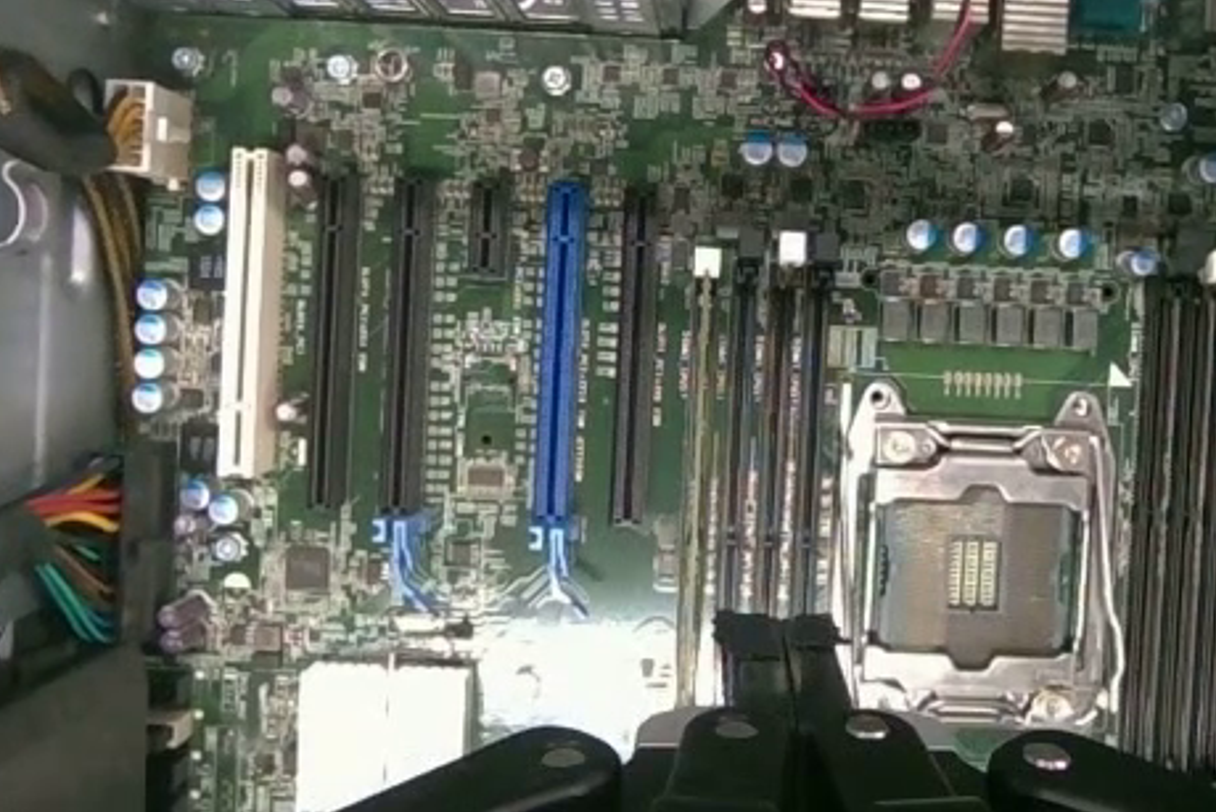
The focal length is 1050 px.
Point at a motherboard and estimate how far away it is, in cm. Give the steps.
Pixel: (559, 350)
Edge pixels: (176, 443), (1165, 417)
Apparent size = √((1165 - 176)² + (443 - 417)²) = 989 px
True size ≈ 27.1 cm
Depth = focal length × true size / apparent size = 1050 × 27.1 / 989 = 28.8 cm
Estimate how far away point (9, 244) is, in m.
0.24
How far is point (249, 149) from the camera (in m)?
0.28
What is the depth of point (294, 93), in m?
0.28
